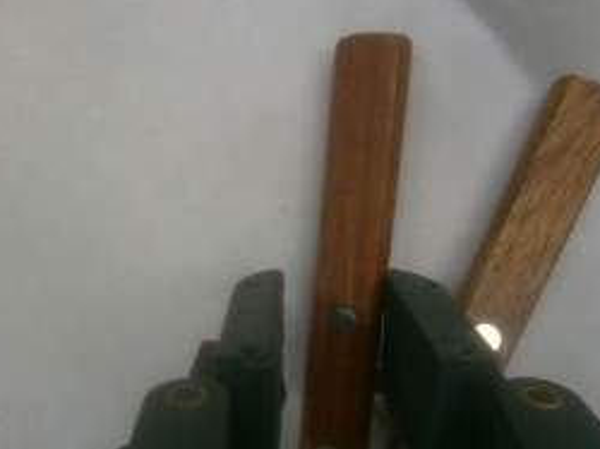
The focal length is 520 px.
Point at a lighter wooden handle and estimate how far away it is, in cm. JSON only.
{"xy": [579, 123], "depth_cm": 10.8}
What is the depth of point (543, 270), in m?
0.105
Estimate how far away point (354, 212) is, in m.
0.106
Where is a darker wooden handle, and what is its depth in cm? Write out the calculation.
Position in the image: (375, 54)
Opposite edges: (318, 269), (382, 275)
Span in pixels = √((382 − 318)² + (275 − 269)²) = 64 px
Physical span ≈ 1.3 cm
Distance = focal length × physical span ÷ span in pixels = 520 × 1.3 ÷ 64 = 10.6 cm
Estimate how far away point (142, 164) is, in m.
0.118
